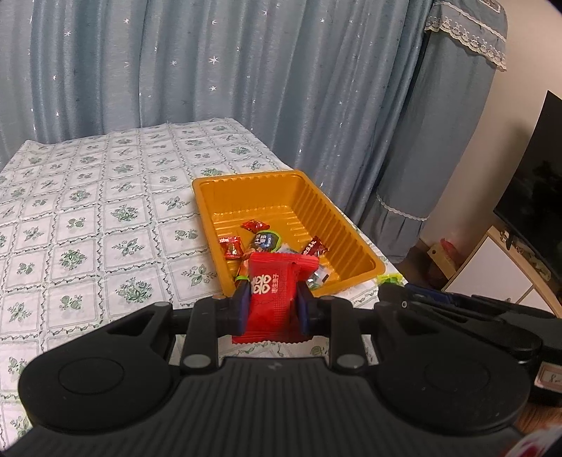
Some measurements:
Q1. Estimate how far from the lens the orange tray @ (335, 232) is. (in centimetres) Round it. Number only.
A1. 41

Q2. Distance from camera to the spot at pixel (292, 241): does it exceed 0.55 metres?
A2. No.

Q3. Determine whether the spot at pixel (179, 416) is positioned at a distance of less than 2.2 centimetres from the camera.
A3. No.

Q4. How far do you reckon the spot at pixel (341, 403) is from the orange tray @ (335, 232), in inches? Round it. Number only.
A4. 15

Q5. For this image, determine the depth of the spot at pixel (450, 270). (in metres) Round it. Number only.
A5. 1.21

